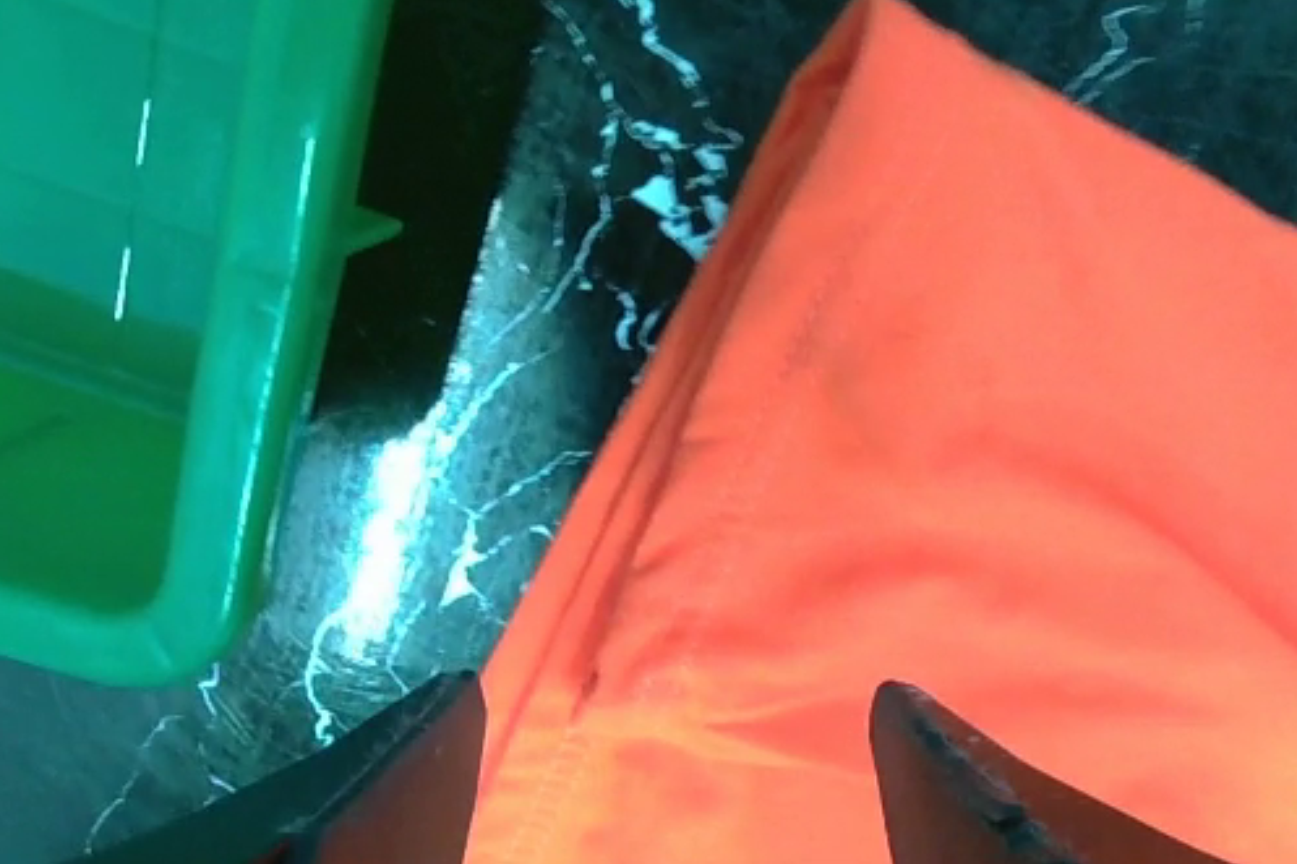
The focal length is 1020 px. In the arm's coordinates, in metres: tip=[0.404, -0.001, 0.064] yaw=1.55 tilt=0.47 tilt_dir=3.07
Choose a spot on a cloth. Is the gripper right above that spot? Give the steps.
Cloth: pixel (1026, 458)
Spot straight below the gripper: (674, 579)
Gap right in the image ≈ 0.064 m
Gap up in the image ≈ 0.023 m
Image right, in the arm's axes = (cos(yaw), sin(yaw)) = (cos(1.55), sin(1.55)) = (0.021, 1.000)
Image up, in the arm's axes = (-sin(yaw), cos(yaw)) = (-1.000, 0.021)
Move = gap right × image right + gap up × image up = 0.064 × (0.021, 1.000) + 0.023 × (-1.000, 0.021) = (-0.022, 0.064) m
Target = tip + move = (0.404, -0.001) + (-0.022, 0.064) = (0.382, 0.063) m
Distance to move = √((-0.022)² + 0.064²) = 0.068 m
Lined up (within 0.02 m)? 0.068 ≥ 0.02, so no
